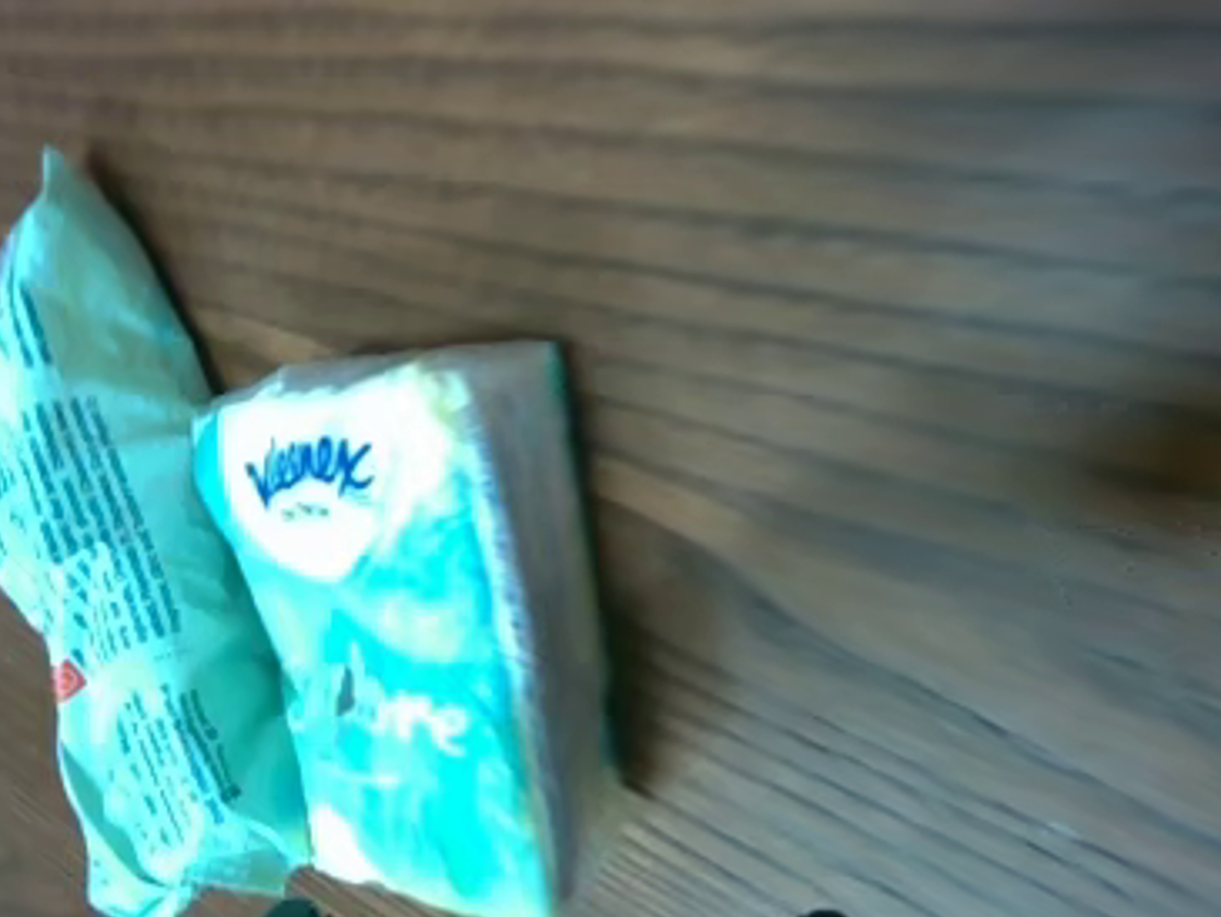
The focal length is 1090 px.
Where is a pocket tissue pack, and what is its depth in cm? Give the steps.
Pixel: (386, 473)
Endpoints: (369, 358), (452, 907)
Size in the image = √((452 − 369)² + (907 − 358)²) = 555 px
Real size ≈ 7.3 cm
Distance from the camera = focal length × real size ÷ size in the image = 1090 × 7.3 ÷ 555 = 14.3 cm
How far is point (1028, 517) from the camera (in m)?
0.122
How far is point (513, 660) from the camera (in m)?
0.132
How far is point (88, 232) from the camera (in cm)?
17.0
